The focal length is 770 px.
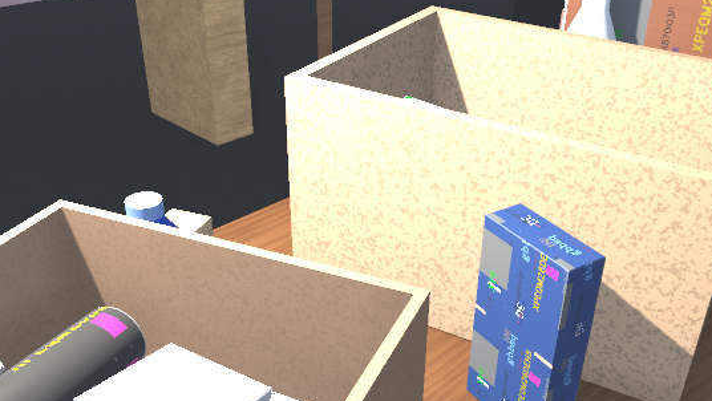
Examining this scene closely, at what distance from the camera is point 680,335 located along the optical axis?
60.9 cm

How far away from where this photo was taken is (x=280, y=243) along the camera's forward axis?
0.886 meters

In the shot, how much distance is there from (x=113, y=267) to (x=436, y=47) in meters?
0.494

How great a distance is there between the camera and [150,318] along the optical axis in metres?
0.628

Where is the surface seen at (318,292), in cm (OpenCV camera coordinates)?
(-2.6, 6.5, 54.4)

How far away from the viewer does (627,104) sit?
84.6 cm

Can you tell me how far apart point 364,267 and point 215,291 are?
0.210 m

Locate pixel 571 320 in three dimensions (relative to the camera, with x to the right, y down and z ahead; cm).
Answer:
(15.6, 8.7, 54.5)

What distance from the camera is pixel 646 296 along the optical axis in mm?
611

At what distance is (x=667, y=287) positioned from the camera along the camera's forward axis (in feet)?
1.962

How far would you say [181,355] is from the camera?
0.538 m

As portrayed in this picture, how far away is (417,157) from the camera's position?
26.57 inches

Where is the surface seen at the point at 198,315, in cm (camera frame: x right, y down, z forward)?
(-12.0, 8.9, 60.4)

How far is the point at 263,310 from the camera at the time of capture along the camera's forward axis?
0.573 m
